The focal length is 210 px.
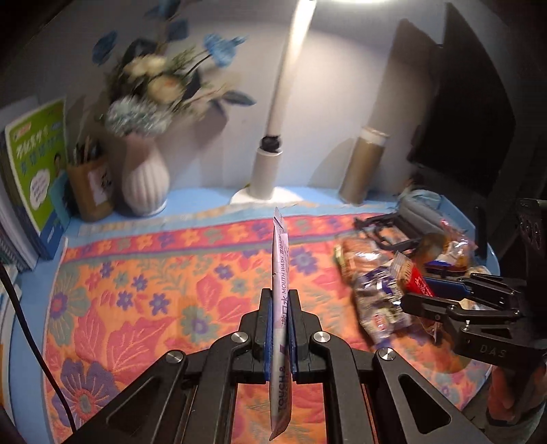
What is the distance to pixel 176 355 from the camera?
62 millimetres

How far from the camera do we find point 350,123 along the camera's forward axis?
1.390 feet

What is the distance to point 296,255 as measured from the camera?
0.33m

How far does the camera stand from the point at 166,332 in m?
0.20

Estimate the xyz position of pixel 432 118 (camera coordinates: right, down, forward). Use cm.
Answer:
(37.8, -29.6, 33.3)

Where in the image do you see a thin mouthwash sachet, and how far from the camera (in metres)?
[281, 273], 0.114 metres

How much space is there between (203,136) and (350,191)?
0.36m

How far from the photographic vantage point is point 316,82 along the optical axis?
1.103 ft

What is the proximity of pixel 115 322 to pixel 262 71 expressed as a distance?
1.514 feet

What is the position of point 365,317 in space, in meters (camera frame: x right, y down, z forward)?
(0.121, 0.101, 0.251)

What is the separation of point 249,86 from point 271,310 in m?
0.39

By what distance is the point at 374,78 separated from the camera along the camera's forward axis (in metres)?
0.34

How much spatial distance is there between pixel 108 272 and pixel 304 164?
0.46 metres

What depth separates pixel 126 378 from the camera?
14.7 cm

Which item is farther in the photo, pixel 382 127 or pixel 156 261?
pixel 382 127

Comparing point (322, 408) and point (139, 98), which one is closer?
point (322, 408)

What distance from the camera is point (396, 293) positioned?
245 mm

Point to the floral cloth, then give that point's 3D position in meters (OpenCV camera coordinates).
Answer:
(137, 290), at (-0.179, 0.064, 0.228)

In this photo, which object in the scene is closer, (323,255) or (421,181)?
(323,255)
